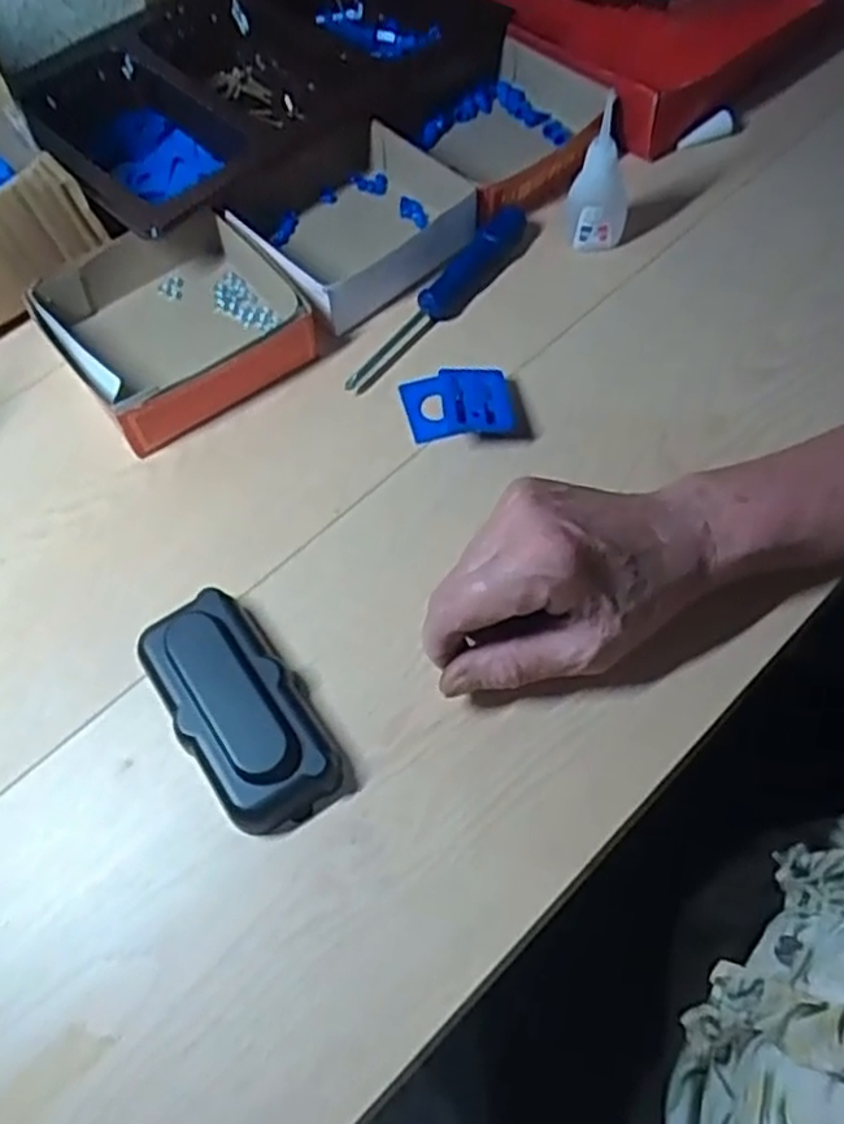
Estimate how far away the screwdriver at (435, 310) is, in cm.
49.7
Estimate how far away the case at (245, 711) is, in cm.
37.8
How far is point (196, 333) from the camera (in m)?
0.469
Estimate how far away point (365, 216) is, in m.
0.504
